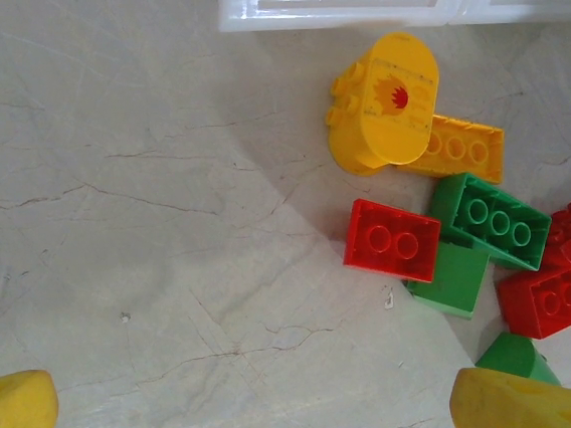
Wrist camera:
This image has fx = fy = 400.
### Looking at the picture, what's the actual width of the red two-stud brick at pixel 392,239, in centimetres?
3.2 cm

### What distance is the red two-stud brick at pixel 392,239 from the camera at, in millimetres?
192 mm

